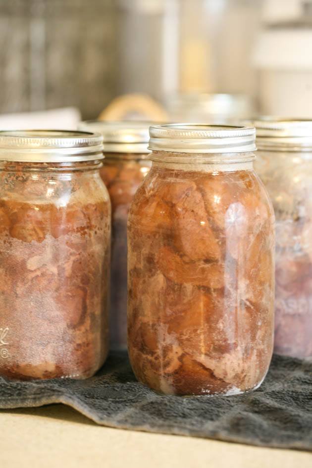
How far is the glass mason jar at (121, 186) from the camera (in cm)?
79.8
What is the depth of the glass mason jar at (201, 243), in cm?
70.4
